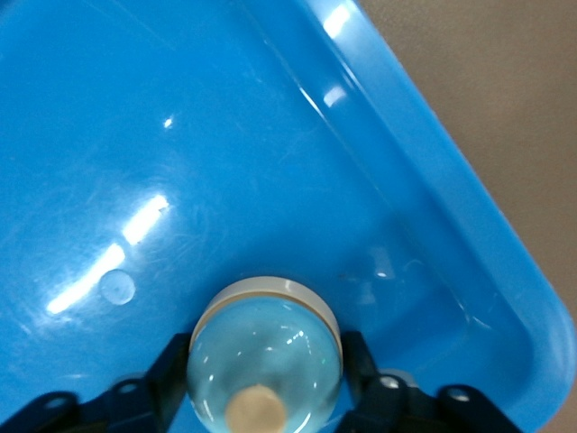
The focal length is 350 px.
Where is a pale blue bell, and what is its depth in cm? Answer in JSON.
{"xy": [265, 352], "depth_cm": 11.0}
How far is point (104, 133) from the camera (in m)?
0.138
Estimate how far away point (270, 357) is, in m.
0.110
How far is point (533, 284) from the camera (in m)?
0.114
